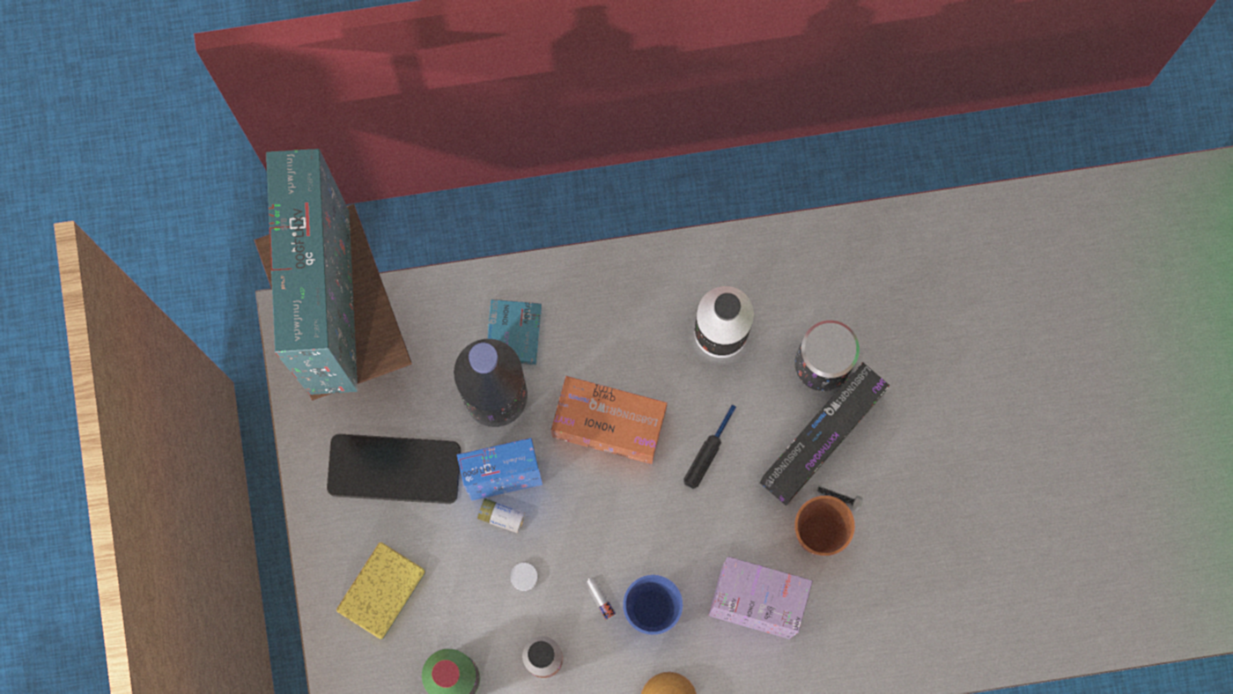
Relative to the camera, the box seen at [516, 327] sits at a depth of 3.18 metres.
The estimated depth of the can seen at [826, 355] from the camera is 3.07 metres.
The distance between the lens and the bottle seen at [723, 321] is 3.05 metres.
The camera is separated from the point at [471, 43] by 3.20 metres.
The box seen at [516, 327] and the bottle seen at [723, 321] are 0.27 metres apart.
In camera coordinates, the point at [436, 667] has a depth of 2.97 metres.
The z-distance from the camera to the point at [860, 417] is 3.10 metres.
